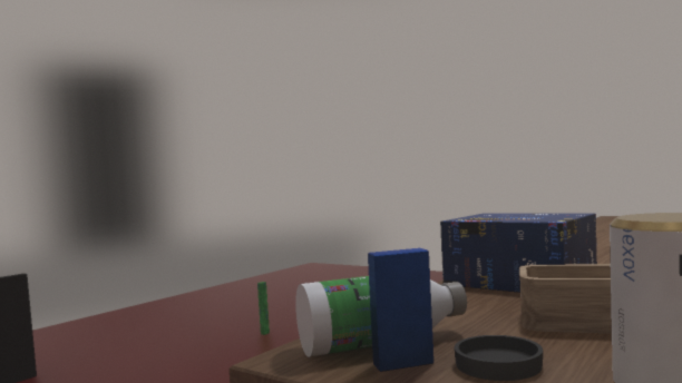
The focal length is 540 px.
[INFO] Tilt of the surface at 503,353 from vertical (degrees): 88
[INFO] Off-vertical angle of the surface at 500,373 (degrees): 5
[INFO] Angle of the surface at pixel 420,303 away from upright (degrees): 0
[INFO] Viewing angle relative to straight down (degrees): 89
